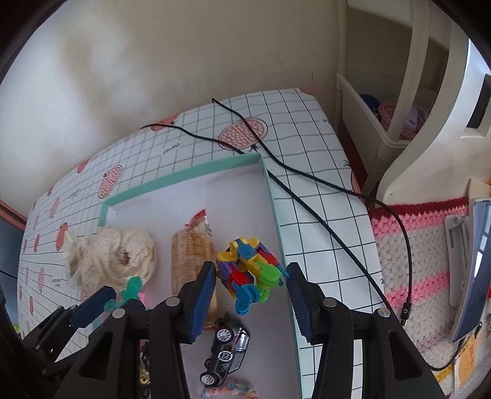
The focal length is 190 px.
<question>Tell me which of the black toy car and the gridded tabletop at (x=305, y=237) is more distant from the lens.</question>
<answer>the gridded tabletop</answer>
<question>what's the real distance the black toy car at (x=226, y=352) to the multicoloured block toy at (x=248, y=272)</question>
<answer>0.070 meters</answer>
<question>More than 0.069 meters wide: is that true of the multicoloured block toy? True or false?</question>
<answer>false</answer>
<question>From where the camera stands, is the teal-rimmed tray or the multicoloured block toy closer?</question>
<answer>the multicoloured block toy</answer>
